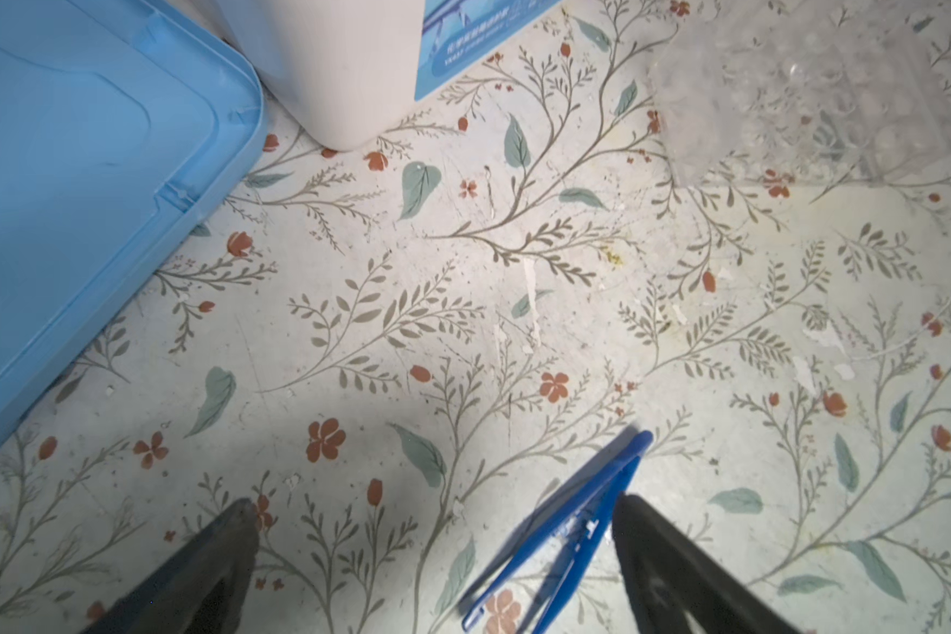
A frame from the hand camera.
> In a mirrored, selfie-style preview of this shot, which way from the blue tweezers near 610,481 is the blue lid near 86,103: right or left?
right
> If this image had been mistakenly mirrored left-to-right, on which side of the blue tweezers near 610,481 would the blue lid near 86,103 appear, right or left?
right
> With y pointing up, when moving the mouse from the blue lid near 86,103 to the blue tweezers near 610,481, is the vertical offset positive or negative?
negative
